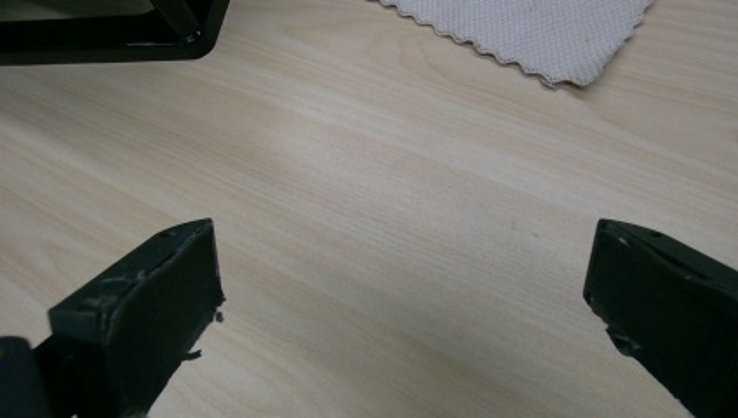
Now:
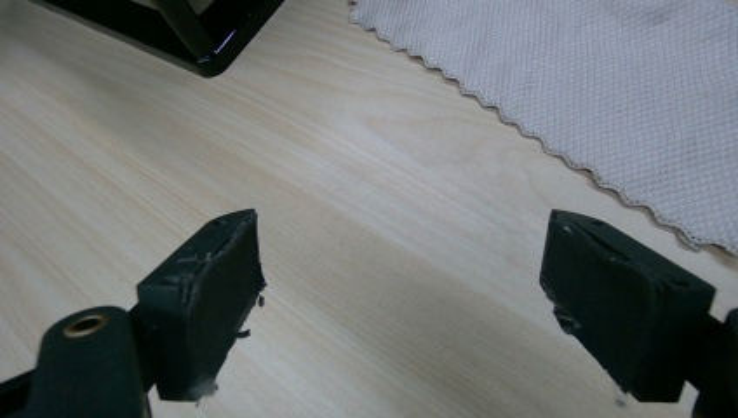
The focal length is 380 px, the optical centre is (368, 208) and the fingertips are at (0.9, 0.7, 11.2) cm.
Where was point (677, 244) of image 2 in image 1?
[541, 87]
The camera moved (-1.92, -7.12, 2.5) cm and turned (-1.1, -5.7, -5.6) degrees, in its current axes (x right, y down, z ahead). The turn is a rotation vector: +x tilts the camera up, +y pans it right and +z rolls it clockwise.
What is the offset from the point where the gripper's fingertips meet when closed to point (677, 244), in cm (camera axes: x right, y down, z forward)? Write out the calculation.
Same point in image 1: (541, 87)
Lens distortion: small
Without the rotation = (541, 87) rotated by (1.1, 5.7, 5.6) degrees = (603, 93)
Disparity in y = 93 - 244 = -151 px
Pixels from centre = 93 - 208 = -115 px
Depth = (focal length × move down - pixels from centre × move ahead) / disparity = (380 × (-7.12) - (-115) × 2.5) / (-151) = (-2705.6 - (-287.5)) / (-151) = -2418.1 / (-151) = 16.0 cm
Right of the camera ≈ 13.2 cm
Down from the camera ≈ 1.5 cm
Offset = (right, down, depth) - fingertips = (13.2, 1.5, 16.0) - (0.9, 0.7, 11.2) = (12.3, 0.8, 4.8) cm
Between the fingers? no
